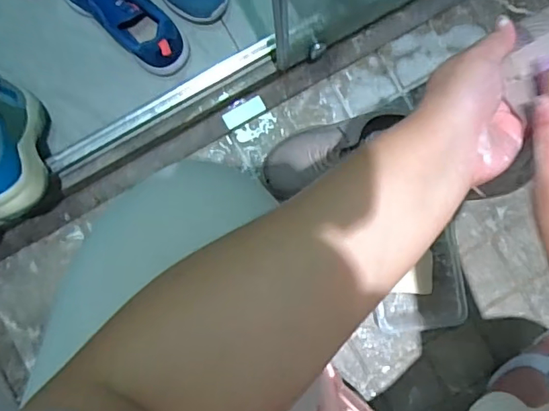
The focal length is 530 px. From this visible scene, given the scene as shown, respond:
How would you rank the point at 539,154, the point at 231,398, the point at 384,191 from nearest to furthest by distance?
the point at 231,398 < the point at 384,191 < the point at 539,154

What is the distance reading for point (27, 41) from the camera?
2.894 feet

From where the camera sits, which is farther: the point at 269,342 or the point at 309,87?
the point at 309,87

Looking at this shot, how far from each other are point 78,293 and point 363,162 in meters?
0.213

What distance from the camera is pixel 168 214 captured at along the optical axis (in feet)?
1.288

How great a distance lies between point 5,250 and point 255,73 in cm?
49.6

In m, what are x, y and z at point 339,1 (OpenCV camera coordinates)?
(0.108, -0.341, 0.872)

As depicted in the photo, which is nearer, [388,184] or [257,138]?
[388,184]

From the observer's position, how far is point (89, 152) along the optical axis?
0.832 m

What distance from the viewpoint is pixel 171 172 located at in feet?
1.284

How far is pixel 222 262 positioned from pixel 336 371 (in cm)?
59.8

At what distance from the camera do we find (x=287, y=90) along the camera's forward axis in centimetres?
89.4

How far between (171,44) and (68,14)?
0.226 metres

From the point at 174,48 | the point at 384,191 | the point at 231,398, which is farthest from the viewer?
the point at 174,48

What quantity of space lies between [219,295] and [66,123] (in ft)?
2.399

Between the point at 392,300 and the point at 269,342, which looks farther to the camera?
the point at 392,300

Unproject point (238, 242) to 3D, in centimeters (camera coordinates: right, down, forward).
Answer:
(-2.0, 2.0, 29.7)

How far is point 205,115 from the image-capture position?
2.879ft

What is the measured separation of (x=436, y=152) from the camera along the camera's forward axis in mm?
319

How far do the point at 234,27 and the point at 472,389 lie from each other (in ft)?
2.303

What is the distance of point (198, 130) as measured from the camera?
0.890m

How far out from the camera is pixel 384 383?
2.797 ft

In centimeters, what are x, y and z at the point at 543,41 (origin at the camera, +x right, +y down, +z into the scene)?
(19.0, -11.6, 36.3)
